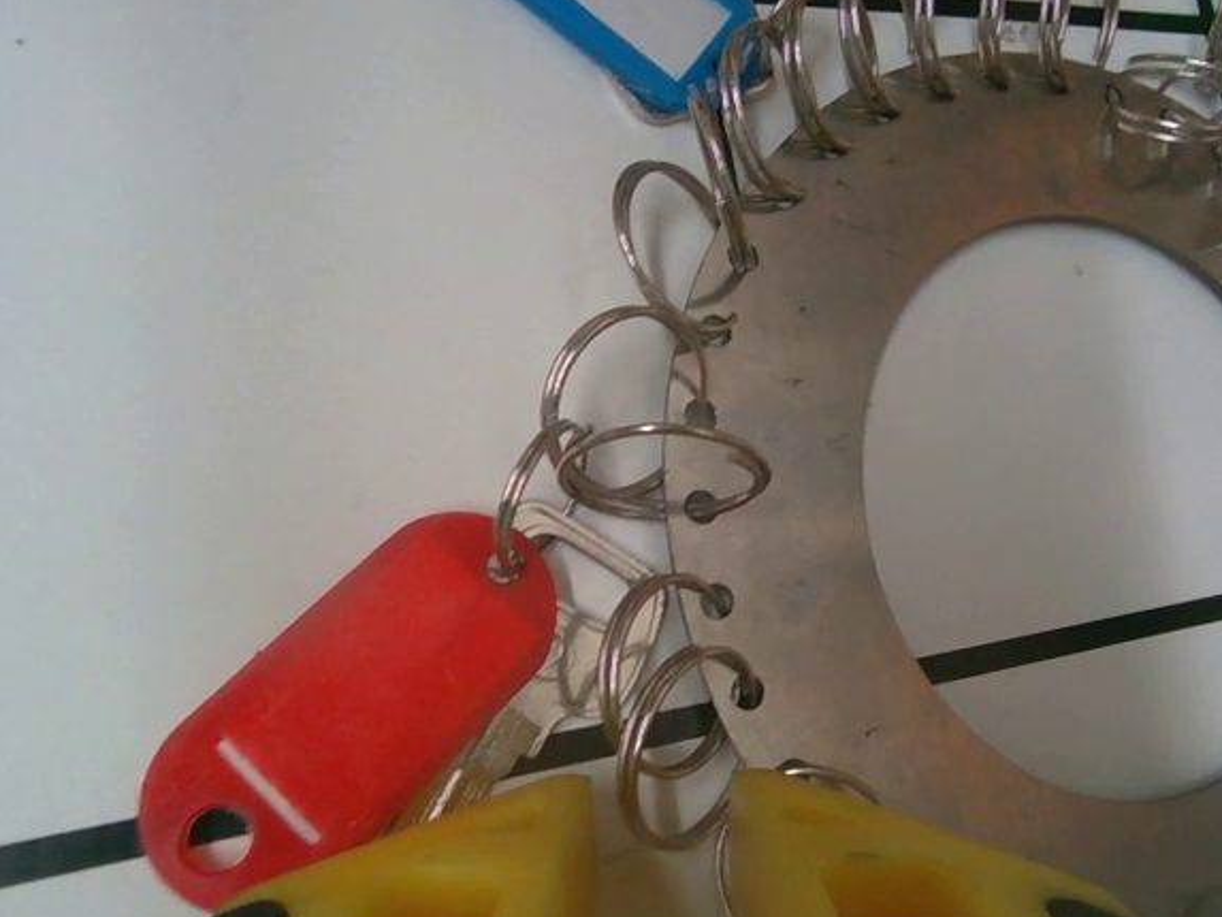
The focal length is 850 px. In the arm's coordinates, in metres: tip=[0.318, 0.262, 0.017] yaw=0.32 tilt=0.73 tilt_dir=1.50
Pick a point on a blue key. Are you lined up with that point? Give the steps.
Blue key: at (657, 39)
Spot straight below the gripper: (648, 811)
Gap right in the image ≈ 0.001 m
Gap up in the image ≈ 0.100 m
Image right, in the arm's axes = (cos(yaw), sin(yaw)) = (cos(0.32), sin(0.32)) = (0.949, 0.315)
Image up, in the arm's axes = (-sin(yaw), cos(yaw)) = (-0.315, 0.949)
Move = gap right × image right + gap up × image up = 0.001 × (0.949, 0.315) + 0.100 × (-0.315, 0.949) = (-0.031, 0.095) m
Target = tip + move = (0.318, 0.262) + (-0.031, 0.095) = (0.287, 0.357) m
Distance to move = √((-0.031)² + 0.095²) = 0.100 m
Lined up (within 0.02 m)? 0.100 ≥ 0.02, so no
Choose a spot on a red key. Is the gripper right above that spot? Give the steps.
Red key: at (320, 738)
Spot straight below the gripper: (648, 811)
Gap right in the image ≈ -0.036 m
Gap up in the image ≈ 0.010 m
Image right, in the arm's axes = (cos(yaw), sin(yaw)) = (cos(0.32), sin(0.32)) = (0.949, 0.315)
Image up, in the arm's axes = (-sin(yaw), cos(yaw)) = (-0.315, 0.949)
Move = gap right × image right + gap up × image up = -0.036 × (0.949, 0.315) + 0.010 × (-0.315, 0.949) = (-0.037, -0.002) m
Target = tip + move = (0.318, 0.262) + (-0.037, -0.002) = (0.281, 0.260) m
Distance to move = √((-0.037)² + (-0.002)²) = 0.037 m
Lined up (within 0.02 m)? 0.037 ≥ 0.02, so no
